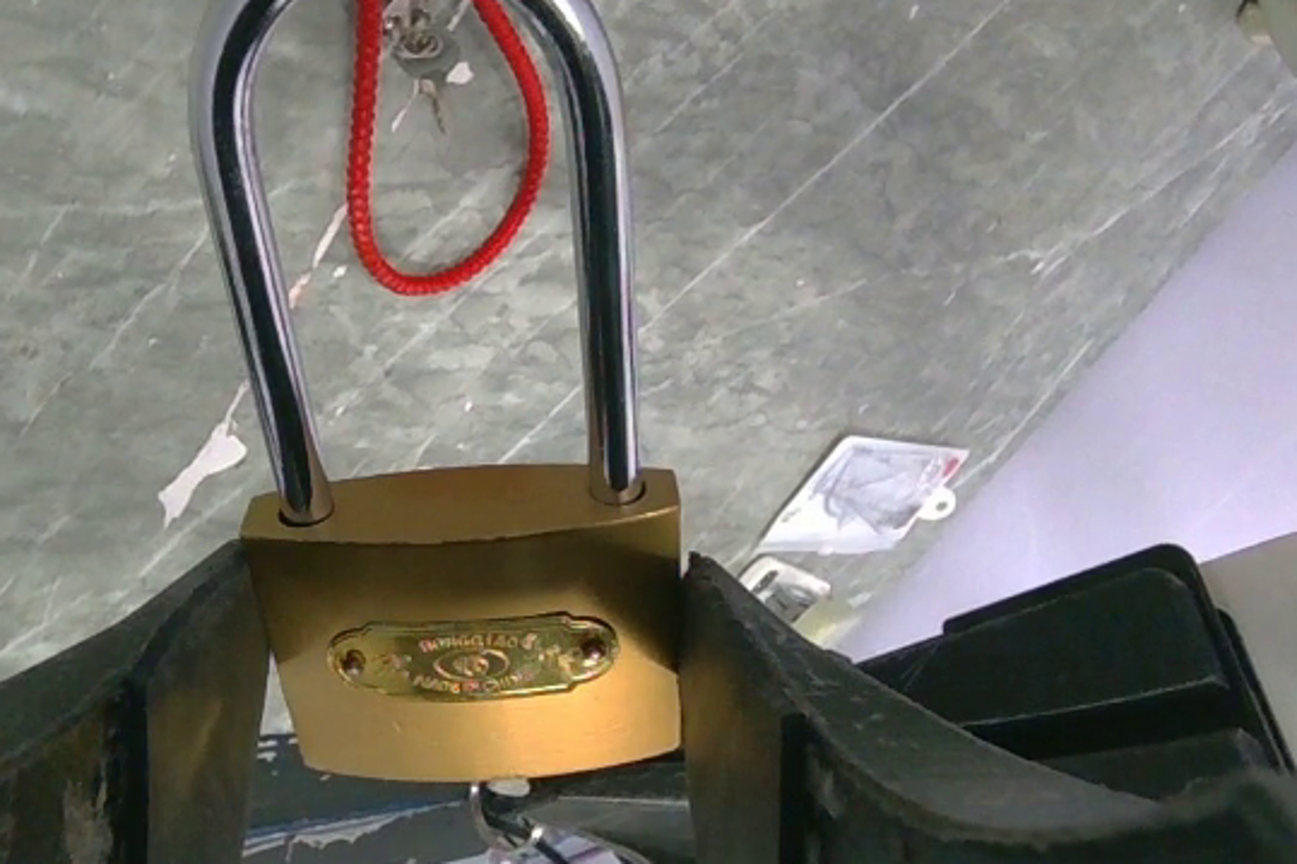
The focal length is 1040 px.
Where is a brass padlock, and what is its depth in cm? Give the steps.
Pixel: (465, 586)
Edges: (248, 360), (632, 313)
Size in pixels = sqrt((632 - 248)^2 + (360 - 313)^2) = 387 px
Physical size: about 4.5 cm
Depth = focal length * physical size / size in pixels = 1040 * 4.5 / 387 = 12.1 cm
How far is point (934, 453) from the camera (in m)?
0.617
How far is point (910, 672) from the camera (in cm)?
20.0
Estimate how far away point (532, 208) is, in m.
0.307
